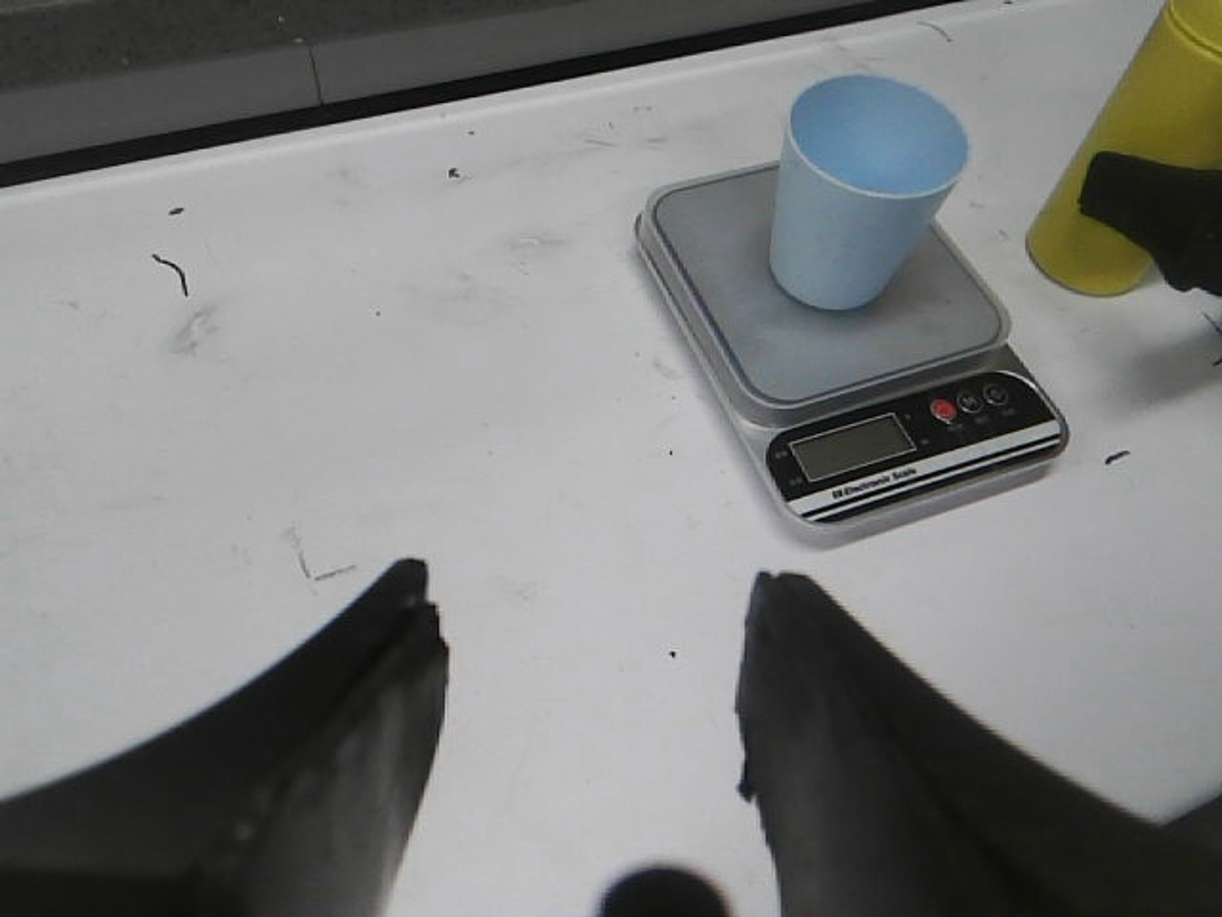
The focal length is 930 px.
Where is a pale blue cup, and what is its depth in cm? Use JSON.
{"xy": [875, 151], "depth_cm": 42.4}
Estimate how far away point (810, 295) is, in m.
0.432
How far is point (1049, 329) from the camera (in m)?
0.496
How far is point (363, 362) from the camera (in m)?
0.452
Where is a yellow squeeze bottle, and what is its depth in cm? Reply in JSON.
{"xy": [1159, 115], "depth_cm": 42.9}
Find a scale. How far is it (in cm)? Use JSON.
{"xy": [884, 411], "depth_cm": 42.9}
